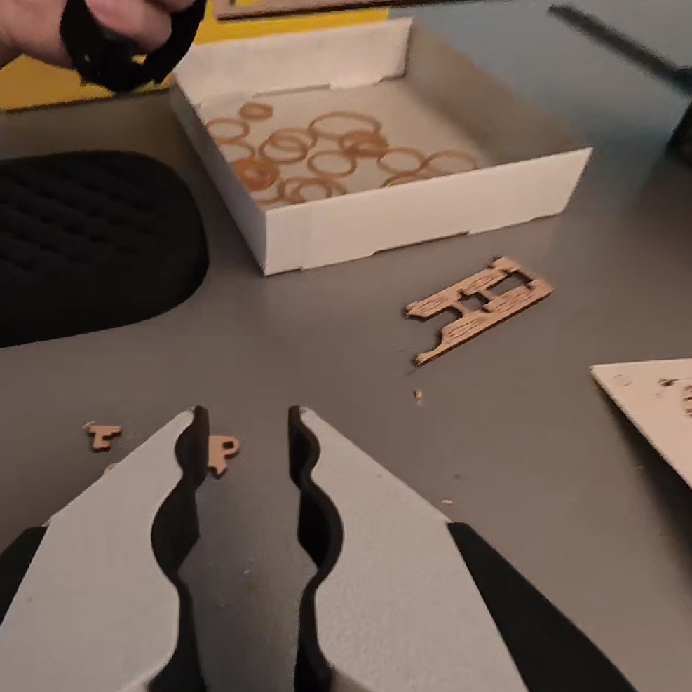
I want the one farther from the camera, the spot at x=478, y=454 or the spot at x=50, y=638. spot at x=478, y=454
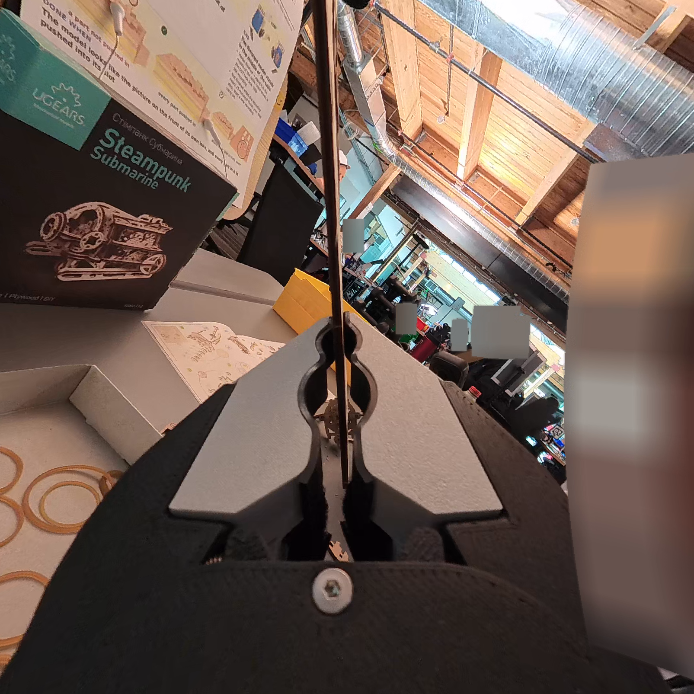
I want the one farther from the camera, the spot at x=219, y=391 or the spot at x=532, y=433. spot at x=532, y=433
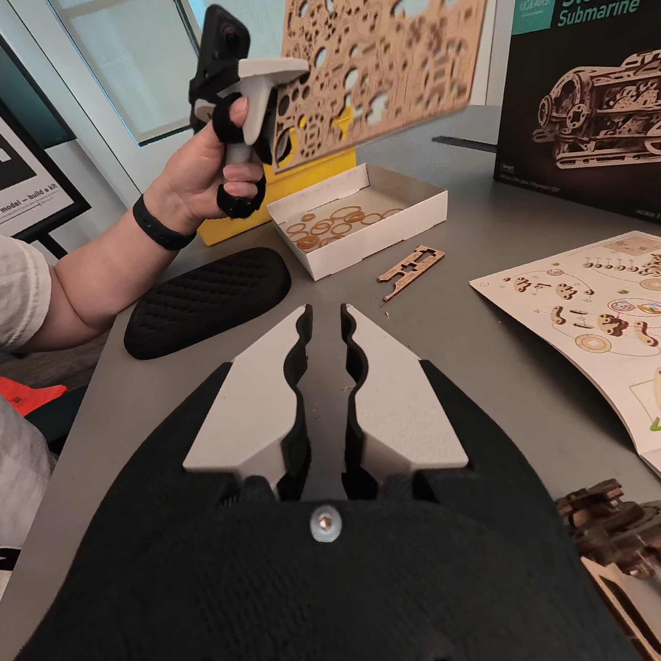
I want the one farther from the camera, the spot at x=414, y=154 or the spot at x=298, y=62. spot at x=414, y=154
